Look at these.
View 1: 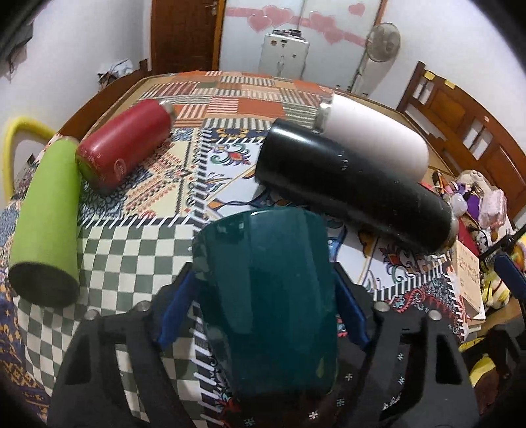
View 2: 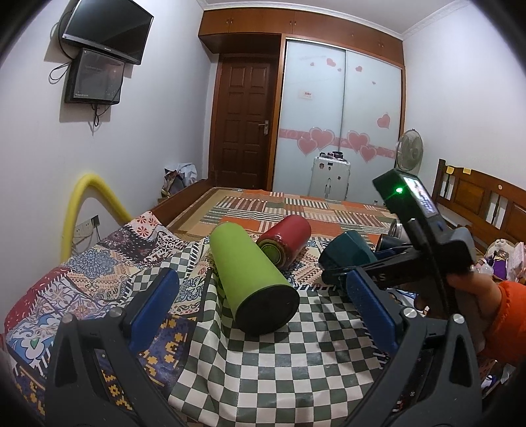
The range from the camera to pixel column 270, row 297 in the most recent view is 165 millimeters.
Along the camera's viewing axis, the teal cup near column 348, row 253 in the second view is 233 millimeters out.
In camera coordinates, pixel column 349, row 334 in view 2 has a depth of 175 millimeters.
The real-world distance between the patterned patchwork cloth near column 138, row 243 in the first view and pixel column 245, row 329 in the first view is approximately 116 millimeters.
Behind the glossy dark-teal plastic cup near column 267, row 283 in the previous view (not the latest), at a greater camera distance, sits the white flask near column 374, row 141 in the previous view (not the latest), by 93 millimeters.
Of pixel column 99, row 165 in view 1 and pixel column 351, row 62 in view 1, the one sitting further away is pixel column 351, row 62 in view 1.
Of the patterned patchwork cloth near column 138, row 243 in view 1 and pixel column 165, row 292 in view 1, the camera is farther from the patterned patchwork cloth near column 138, row 243 in view 1.
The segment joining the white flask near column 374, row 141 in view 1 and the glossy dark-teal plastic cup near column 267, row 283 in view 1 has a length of 171 millimeters.
